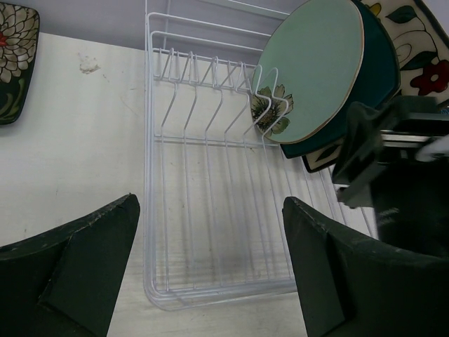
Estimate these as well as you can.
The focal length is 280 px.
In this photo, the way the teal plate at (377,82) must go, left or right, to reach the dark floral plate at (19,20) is left.
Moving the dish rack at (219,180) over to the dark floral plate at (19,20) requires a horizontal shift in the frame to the left.
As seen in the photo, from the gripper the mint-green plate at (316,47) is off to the right.
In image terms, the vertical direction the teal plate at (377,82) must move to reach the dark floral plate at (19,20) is up.
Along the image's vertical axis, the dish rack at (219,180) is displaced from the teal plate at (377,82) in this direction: down.
